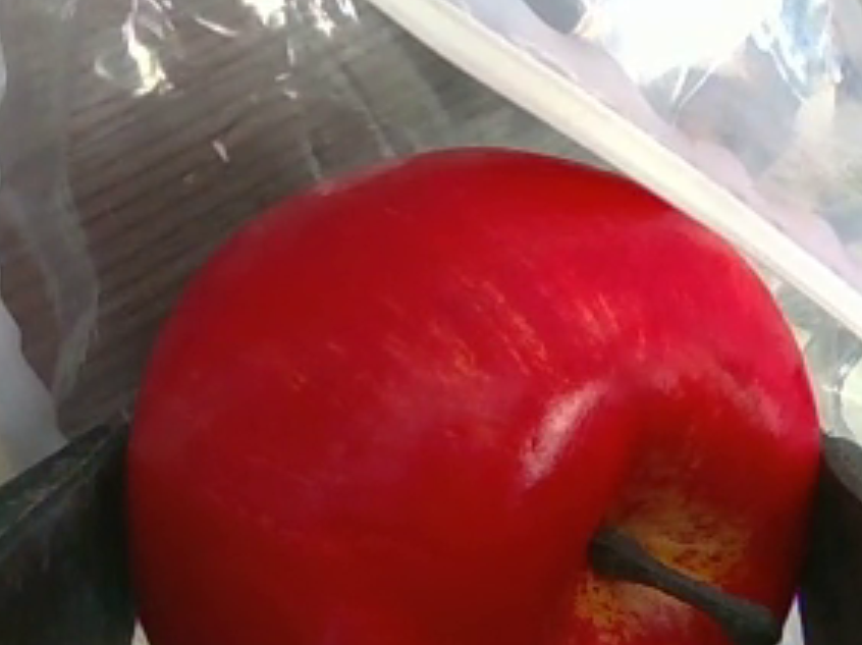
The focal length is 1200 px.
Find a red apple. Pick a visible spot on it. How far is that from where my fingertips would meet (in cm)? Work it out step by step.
Where the fingertips would meet: at (459, 460), depth ≈ 14.9 cm
Red apple: at (472, 386), depth ≈ 10.6 cm
Ahead = object depth - fingertip depth = 10.6 - 14.9 = -4.3 cm
Right of the fingertips ≈ 0.2 cm
Down from the fingertips ≈ -1.1 cm
Straight-line distance = √(ahead² + right² + down²) = √((-4.3)² + 0.2² + (-1.1)²) = 4.4 cm
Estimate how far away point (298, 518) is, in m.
0.106
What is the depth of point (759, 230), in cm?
12.1
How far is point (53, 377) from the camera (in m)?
0.151
